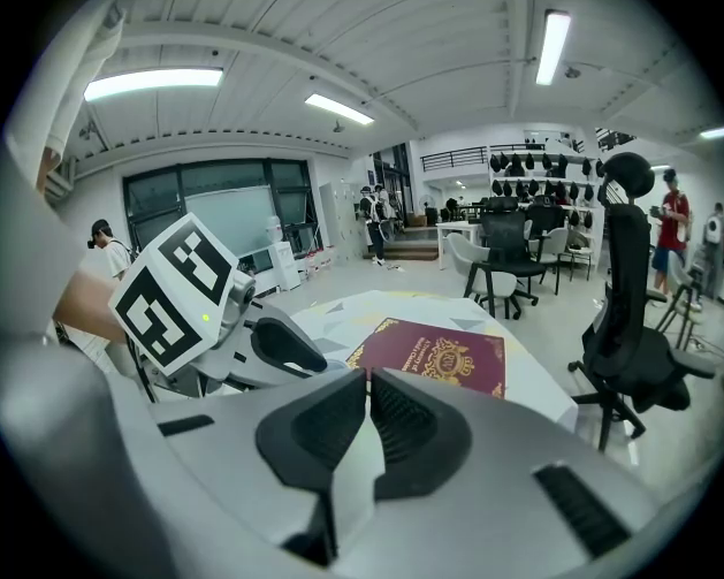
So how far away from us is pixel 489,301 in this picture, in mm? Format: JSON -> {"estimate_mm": 952}
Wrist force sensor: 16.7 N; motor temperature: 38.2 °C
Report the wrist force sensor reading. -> 16.7 N
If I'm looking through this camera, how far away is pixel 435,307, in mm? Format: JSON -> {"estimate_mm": 431}
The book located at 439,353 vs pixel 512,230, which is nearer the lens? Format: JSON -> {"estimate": "book located at 439,353"}
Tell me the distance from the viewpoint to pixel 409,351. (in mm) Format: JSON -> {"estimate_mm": 253}
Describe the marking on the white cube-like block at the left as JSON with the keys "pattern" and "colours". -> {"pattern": "square fiducial markers", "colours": ["black", "white"]}
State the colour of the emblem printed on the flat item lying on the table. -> The emblem is gold.
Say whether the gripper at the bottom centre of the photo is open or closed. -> Closed, or nearly so
